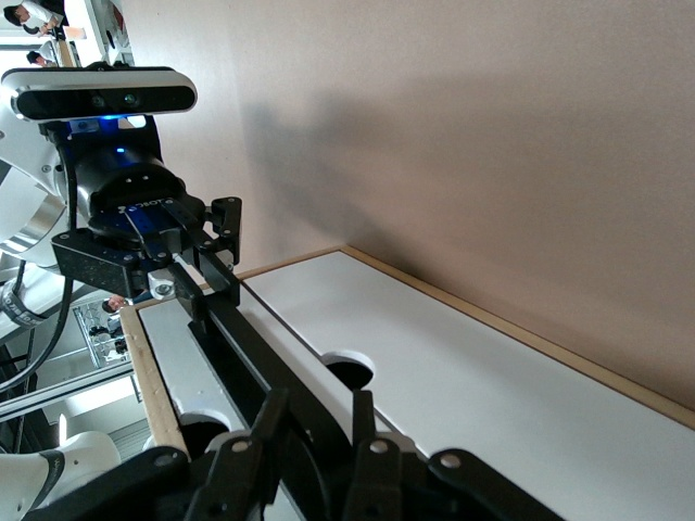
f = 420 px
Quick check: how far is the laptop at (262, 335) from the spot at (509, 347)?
I can't see the laptop here.
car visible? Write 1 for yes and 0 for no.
0
